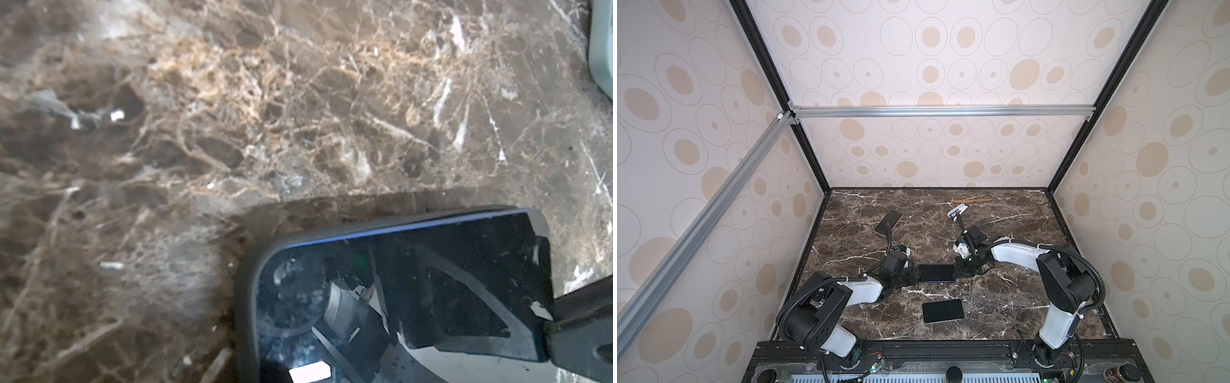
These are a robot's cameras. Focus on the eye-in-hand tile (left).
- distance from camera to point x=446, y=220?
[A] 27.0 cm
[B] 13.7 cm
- [B]
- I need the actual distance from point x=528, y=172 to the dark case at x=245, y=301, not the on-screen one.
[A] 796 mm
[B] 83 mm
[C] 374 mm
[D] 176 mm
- [D]
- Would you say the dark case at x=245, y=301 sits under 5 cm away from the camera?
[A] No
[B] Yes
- [A]
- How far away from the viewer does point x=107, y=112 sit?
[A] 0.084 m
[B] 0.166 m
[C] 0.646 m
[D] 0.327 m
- [A]
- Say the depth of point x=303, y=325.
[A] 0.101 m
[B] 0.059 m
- [A]
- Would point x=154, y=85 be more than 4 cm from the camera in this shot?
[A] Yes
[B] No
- [A]
